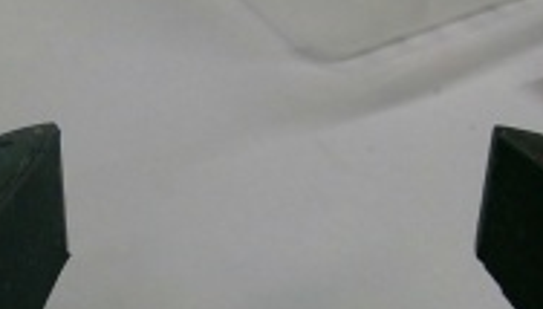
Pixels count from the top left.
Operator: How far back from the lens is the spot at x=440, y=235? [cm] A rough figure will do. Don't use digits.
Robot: Twenty-two centimetres.
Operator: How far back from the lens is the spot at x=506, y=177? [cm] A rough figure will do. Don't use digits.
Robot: Ten centimetres.
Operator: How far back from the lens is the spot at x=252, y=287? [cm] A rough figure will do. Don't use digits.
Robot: Nineteen centimetres.
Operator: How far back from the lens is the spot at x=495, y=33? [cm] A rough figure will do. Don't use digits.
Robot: Thirty-two centimetres.
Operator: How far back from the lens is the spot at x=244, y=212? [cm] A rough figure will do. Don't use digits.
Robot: Twenty centimetres.
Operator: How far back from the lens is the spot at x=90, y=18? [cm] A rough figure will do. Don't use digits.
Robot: Twenty-five centimetres.
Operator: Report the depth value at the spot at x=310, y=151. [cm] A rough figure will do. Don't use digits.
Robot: Twenty-three centimetres.
